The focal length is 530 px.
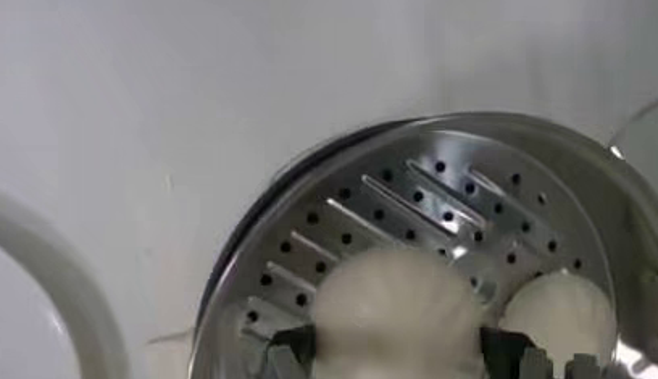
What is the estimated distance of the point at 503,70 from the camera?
1.616 feet

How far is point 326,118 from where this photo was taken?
46.7 centimetres

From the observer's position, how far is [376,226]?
0.322m

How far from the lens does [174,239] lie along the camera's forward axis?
0.450m

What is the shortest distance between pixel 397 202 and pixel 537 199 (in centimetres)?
9.9

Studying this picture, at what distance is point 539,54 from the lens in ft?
1.633

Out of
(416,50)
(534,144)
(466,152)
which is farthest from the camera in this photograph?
(416,50)

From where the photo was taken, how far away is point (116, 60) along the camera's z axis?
0.435m

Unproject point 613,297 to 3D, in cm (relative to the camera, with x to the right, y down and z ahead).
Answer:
(20.1, 7.6, 35.2)

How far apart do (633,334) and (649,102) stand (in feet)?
0.951

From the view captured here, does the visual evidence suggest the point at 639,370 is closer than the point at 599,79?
Yes

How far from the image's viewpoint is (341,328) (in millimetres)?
224

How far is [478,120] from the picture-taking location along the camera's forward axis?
257 millimetres

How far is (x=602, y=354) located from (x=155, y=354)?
0.274 metres

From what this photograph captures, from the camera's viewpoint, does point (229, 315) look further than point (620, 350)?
No

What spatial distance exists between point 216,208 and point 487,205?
0.756ft

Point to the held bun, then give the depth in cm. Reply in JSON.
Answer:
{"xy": [397, 318], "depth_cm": 21.8}

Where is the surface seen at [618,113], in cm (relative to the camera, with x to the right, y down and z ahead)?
(29.5, -7.7, 51.6)

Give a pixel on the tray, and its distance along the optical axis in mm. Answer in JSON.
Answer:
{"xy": [416, 195], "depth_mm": 326}
